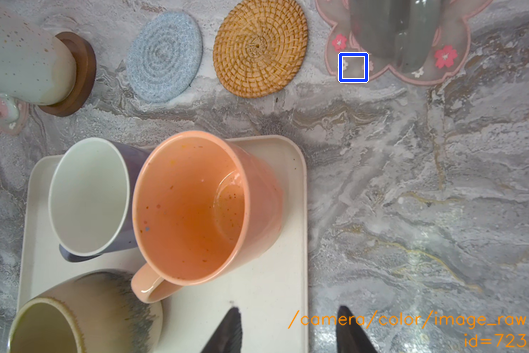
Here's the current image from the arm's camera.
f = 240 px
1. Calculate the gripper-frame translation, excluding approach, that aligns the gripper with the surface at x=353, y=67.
right 7 centimeters / up 8 centimeters
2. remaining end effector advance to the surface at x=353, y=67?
18 centimeters
